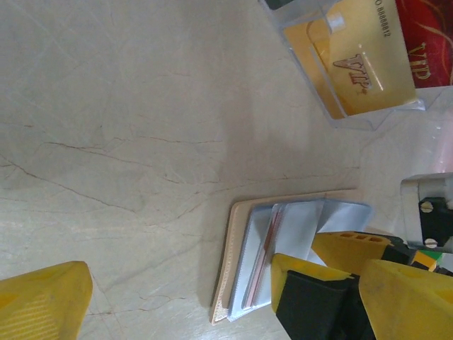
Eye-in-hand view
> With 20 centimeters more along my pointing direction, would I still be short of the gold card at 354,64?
nope
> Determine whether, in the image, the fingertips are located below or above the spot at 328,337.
above
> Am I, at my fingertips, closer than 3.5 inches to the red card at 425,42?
nope
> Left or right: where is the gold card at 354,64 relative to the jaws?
right
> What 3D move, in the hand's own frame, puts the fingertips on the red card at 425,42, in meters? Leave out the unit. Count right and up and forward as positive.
(0.117, 0.069, 0.108)
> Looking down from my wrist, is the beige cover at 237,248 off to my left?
nope
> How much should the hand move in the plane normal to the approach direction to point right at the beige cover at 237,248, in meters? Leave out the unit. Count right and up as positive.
(0.010, -0.067)
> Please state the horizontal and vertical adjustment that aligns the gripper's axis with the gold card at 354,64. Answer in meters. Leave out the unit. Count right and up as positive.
(0.079, 0.057)
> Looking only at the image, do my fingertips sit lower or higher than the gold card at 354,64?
lower
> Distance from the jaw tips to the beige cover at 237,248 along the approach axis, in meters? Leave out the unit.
0.089
